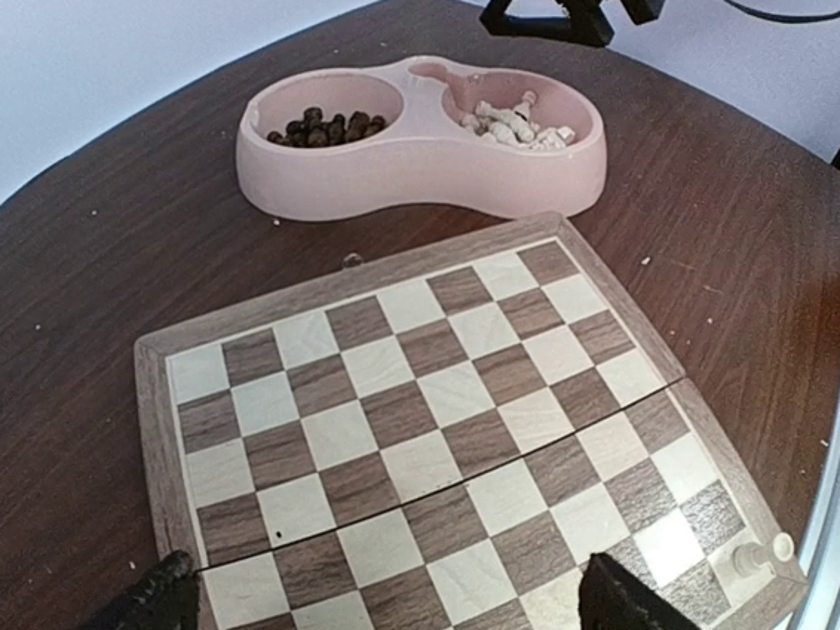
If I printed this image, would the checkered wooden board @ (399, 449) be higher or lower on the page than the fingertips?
higher
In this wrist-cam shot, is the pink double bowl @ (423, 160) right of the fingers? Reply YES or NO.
YES
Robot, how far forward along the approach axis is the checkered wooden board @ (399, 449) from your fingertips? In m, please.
approx. 0.123 m
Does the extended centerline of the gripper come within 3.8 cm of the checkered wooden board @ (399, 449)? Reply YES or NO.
NO
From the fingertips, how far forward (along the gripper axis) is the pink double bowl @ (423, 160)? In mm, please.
approx. 297 mm
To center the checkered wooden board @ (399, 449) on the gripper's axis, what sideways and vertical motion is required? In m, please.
right: 0.004 m and down: 0.060 m
